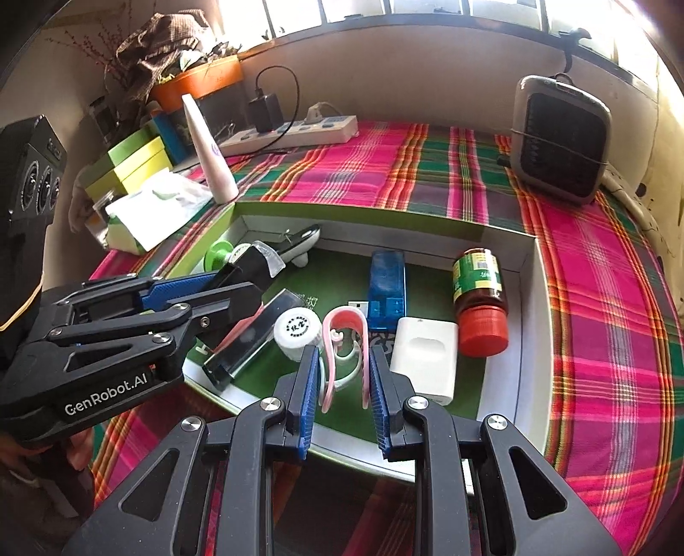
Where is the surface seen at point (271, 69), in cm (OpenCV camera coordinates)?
(-15.9, -50.3, 43.8)

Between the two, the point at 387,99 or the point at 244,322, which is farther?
the point at 387,99

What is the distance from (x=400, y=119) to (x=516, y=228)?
35.5 cm

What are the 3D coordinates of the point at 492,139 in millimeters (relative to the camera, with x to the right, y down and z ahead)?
(240, -233, 318)

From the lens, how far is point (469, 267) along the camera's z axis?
132 mm

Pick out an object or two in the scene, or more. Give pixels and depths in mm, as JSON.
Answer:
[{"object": "whole white block", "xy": [424, 359], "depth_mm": 116}, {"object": "blue stick", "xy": [386, 289], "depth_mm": 151}, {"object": "red-capped bottle", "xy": [479, 295], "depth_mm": 121}, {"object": "white cap", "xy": [298, 327], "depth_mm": 140}, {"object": "pink clip", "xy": [346, 316], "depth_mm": 127}, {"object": "long black bar", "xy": [252, 338], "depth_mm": 152}]

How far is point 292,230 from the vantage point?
215 millimetres

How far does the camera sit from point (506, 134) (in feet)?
1.087

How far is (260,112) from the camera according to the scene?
365mm

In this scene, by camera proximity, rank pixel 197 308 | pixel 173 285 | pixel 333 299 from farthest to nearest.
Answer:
pixel 333 299 > pixel 173 285 > pixel 197 308

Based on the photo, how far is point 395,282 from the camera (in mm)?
152

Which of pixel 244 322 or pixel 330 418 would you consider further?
pixel 244 322

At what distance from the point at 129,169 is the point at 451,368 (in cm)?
64.3

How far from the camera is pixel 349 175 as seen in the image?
27.8 cm

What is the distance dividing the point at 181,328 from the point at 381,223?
13.9cm

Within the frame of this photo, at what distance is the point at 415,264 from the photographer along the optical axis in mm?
178

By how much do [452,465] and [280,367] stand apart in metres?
0.116

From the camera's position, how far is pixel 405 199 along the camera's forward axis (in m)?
0.234
